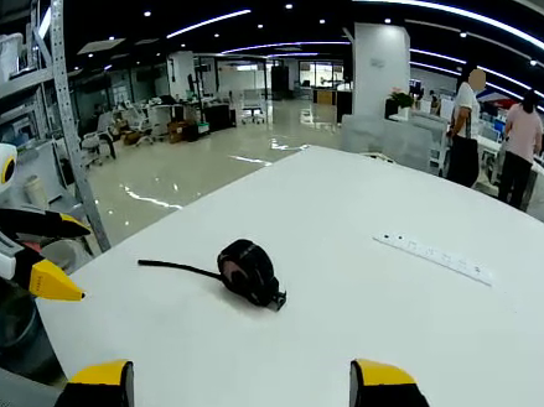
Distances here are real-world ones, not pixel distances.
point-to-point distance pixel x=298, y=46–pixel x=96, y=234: 6.3 m
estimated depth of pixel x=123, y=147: 4.6 m
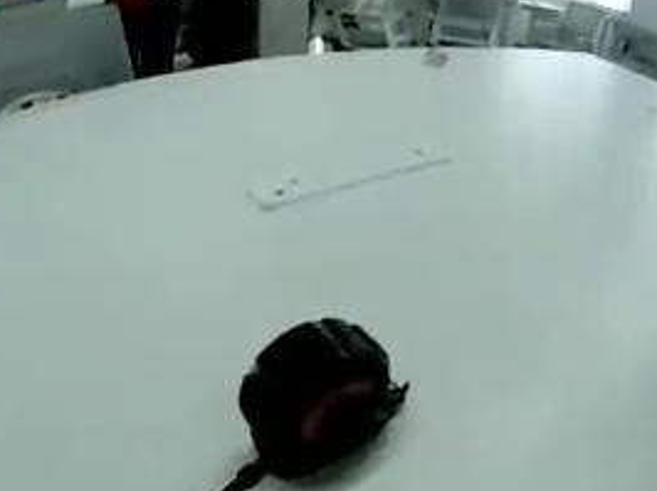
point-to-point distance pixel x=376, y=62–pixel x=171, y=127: 0.6 m
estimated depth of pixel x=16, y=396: 0.3 m
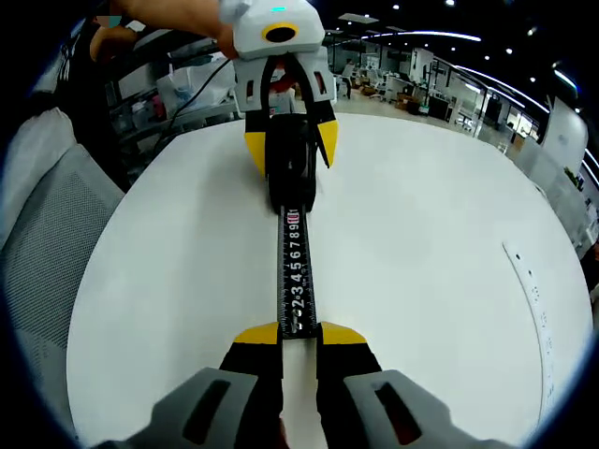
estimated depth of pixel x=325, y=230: 0.2 m
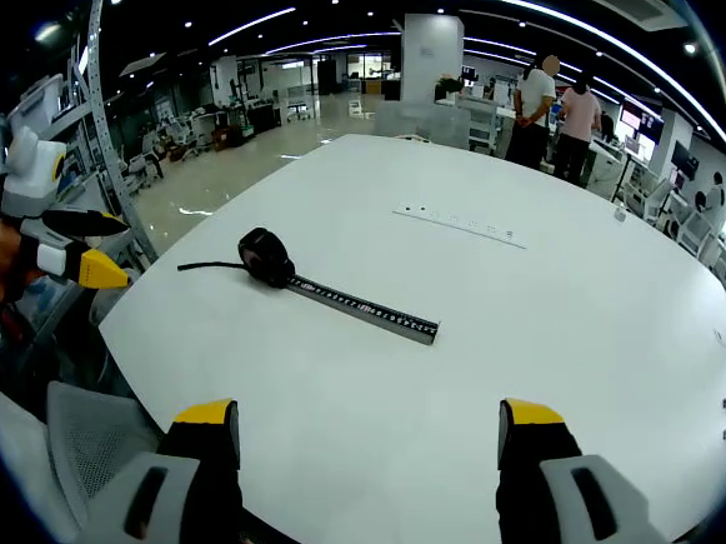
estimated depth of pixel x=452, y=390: 0.3 m
